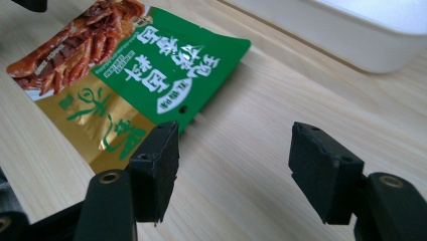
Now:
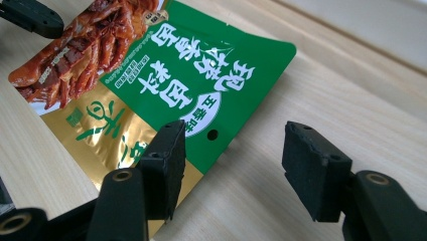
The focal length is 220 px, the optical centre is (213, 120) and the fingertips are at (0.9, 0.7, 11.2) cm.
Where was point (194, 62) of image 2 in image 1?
[172, 56]
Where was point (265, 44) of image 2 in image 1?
[229, 42]
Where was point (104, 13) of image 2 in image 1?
[97, 17]
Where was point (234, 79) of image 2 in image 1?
[203, 68]
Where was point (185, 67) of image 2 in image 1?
[164, 60]
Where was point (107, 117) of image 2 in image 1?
[95, 101]
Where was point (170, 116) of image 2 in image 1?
[150, 98]
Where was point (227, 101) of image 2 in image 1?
[196, 85]
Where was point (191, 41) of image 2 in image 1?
[170, 40]
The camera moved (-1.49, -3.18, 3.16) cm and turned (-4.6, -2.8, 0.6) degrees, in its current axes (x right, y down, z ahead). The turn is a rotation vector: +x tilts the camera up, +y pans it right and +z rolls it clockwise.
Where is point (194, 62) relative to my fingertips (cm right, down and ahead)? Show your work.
In image 1: (172, 56)
Lens distortion: small
With the camera's turn undone = (172, 56) rotated by (4.6, 2.8, -0.6) degrees = (181, 37)
Disparity in y = 37 − 62 = -25 px
Pixels from centre = 37 − 120 = -83 px
Depth = (focal length × move down − pixels from centre × move ahead) ÷ disparity = (220 × (-3.18) − (-83) × 3.16) ÷ (-25) = (-699.6 − (-262.28)) ÷ (-25) = -437.32 ÷ (-25) = 17.5 cm
Right of the camera = (x − centre x) × depth ÷ focal length = (194 − 213) × 17.5 ÷ 220 = -1.5 cm
Down from the camera = (y − centre y) × depth ÷ focal length = (62 − 120) × 17.5 ÷ 220 = -4.6 cm
Offset = (right, down, depth) − fingertips = (-1.5, -4.6, 17.5) − (0.9, 0.7, 11.2) = (-2.4, -5.3, 6.3) cm
Would closing now pinch that exact spot? no
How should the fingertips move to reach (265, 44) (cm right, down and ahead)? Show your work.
In image 1: (229, 42)
Lens distortion: small
With the camera's turn undone = (229, 42) rotated by (4.6, 2.8, -0.6) degrees = (240, 21)
Disparity in x = 240 − 265 = -25 px
Pixels from centre = 240 − 213 = 27 px
Depth = (focal length × move right − pixels from centre × move ahead) ÷ disparity = (220 × (-1.49) − 27 × 3.16) ÷ (-25) = (-327.8 − 85.32) ÷ (-25) = -413.12 ÷ (-25) = 16.5 cm
Right of the camera = (x − centre x) × depth ÷ focal length = (265 − 213) × 16.5 ÷ 220 = 3.9 cm
Down from the camera = (y − centre y) × depth ÷ focal length = (44 − 120) × 16.5 ÷ 220 = -5.7 cm
Offset = (right, down, depth) − fingertips = (3.9, -5.7, 16.5) − (0.9, 0.7, 11.2) = (3.0, -6.4, 5.3) cm
Would closing now pinch that exact spot? no
